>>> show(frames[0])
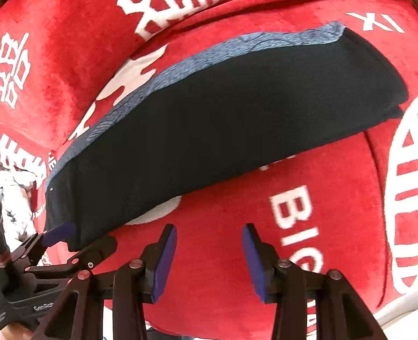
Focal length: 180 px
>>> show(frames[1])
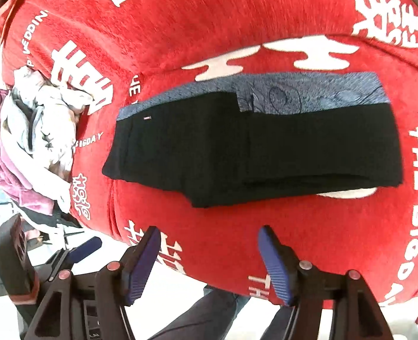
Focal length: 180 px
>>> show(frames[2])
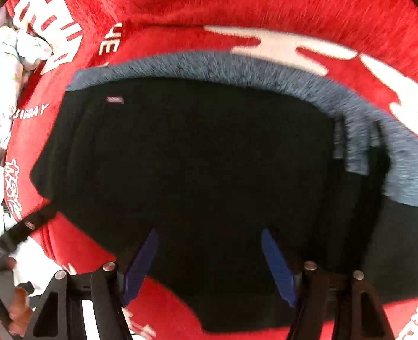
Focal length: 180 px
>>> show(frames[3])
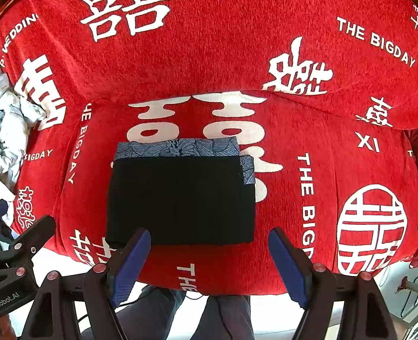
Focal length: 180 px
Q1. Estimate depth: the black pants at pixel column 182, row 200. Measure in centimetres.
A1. 32.0 centimetres

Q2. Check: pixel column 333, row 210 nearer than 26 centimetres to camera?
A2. no

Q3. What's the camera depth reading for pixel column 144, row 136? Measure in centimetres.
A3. 43.3 centimetres

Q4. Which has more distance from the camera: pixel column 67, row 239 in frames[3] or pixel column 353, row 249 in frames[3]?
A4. pixel column 67, row 239 in frames[3]

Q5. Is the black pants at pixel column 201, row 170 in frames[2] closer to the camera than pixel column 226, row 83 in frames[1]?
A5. yes

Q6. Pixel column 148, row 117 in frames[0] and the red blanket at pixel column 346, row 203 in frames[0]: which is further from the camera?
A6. pixel column 148, row 117 in frames[0]

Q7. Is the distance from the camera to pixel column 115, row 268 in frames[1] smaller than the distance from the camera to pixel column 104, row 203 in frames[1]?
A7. yes

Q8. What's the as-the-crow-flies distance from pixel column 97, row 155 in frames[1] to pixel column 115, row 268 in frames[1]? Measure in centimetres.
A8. 55.9 centimetres

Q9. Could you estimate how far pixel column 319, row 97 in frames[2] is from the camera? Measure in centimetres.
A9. 10.9 centimetres

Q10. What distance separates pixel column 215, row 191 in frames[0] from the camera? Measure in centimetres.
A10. 17.8 centimetres

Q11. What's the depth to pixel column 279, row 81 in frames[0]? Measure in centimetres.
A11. 16.2 centimetres

